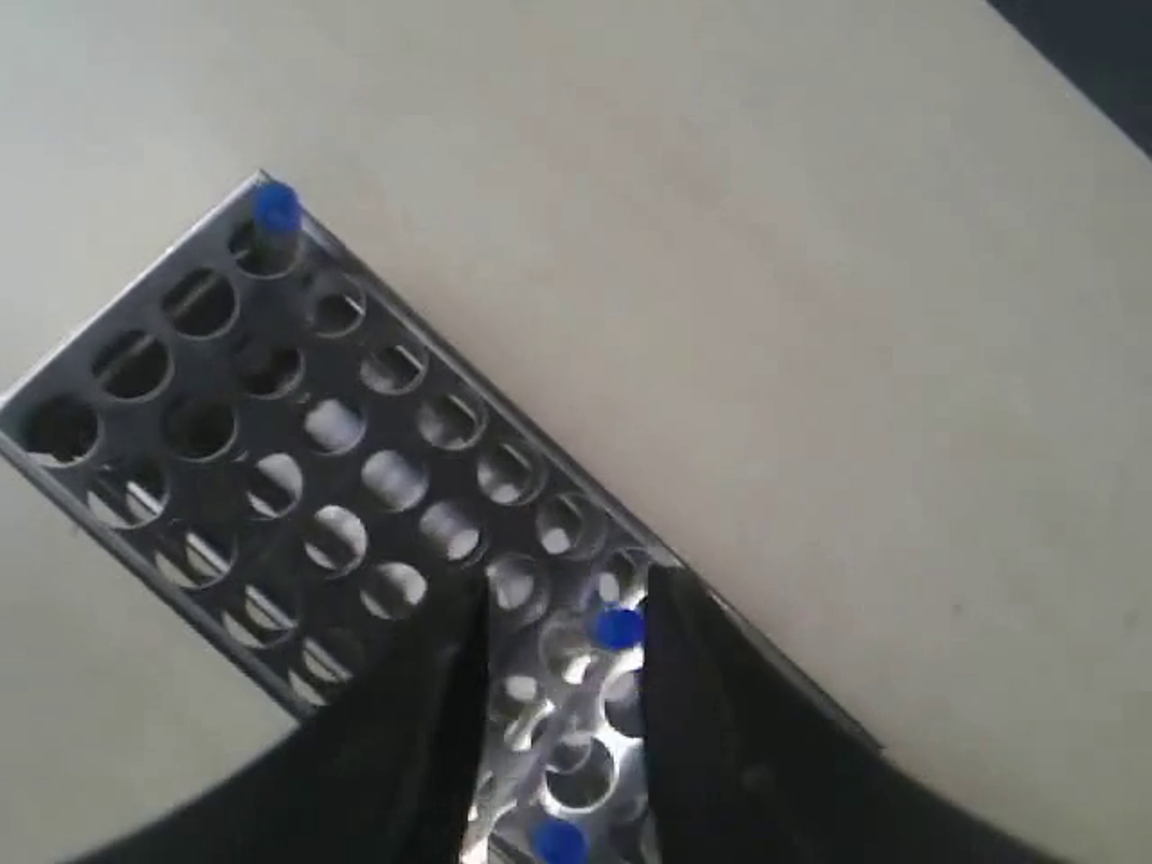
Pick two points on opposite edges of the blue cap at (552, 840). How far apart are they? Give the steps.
True size ≈ 1.4 cm
Endpoints: (531, 840), (585, 840)
Size in pixels = 585 - 531 = 54 px
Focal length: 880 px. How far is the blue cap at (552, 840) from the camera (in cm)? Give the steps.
Depth = focal length * true size / size in pixels = 880 * 1.4 / 54 = 22.8 cm
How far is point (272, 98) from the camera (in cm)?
36.3
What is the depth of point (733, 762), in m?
0.073
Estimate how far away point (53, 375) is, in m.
0.256
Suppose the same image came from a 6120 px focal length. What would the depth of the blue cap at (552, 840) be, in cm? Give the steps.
Depth = focal length * true size / size in pixels = 6120 * 1.4 / 54 = 158.7 cm
